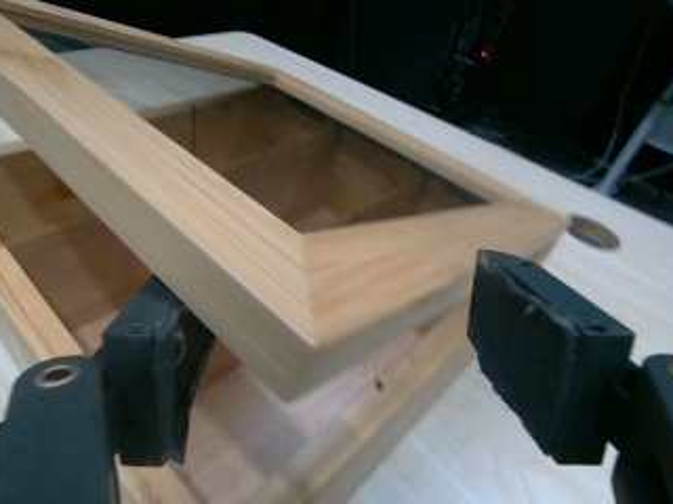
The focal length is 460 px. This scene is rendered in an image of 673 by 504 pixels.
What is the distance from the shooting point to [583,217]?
43.2 centimetres

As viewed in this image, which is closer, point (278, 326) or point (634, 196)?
point (278, 326)

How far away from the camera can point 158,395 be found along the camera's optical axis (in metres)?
0.068

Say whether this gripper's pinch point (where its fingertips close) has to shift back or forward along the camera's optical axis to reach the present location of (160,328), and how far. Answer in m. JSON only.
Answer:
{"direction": "back", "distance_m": 0.043}

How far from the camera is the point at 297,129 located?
1.064ft

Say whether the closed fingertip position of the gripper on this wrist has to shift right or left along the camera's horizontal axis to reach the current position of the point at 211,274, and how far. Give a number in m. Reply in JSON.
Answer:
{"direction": "left", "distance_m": 0.022}

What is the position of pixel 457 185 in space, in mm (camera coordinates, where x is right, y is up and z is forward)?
(68, 38, 266)

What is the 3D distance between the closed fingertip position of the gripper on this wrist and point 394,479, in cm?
14.1

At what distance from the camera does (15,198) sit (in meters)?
0.234

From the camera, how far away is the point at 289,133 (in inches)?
12.97

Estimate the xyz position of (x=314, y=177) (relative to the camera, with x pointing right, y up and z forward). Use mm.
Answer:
(-16, 51, 312)

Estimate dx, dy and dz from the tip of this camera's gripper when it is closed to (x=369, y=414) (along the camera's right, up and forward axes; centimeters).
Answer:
(0.9, -4.5, 3.2)

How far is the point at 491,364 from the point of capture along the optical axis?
9.1cm

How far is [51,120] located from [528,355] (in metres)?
0.109

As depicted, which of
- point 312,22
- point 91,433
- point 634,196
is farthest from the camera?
point 634,196

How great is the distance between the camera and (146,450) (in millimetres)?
70

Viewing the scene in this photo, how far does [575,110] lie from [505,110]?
32.5 cm

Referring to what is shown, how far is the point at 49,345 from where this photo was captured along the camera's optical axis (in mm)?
144

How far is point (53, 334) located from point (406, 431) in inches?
6.32

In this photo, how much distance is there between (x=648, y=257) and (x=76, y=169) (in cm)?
44.0

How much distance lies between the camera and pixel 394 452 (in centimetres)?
22.0

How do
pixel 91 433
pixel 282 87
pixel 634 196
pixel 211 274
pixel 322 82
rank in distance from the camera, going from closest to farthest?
pixel 91 433 < pixel 211 274 < pixel 282 87 < pixel 322 82 < pixel 634 196

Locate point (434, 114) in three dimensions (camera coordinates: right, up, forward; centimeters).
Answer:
(39.6, 56.5, 190.2)

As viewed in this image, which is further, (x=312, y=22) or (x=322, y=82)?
(x=312, y=22)

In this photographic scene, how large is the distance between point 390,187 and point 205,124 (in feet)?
0.422

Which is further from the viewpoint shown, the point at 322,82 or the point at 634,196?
the point at 634,196

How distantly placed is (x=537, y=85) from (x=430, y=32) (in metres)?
0.600
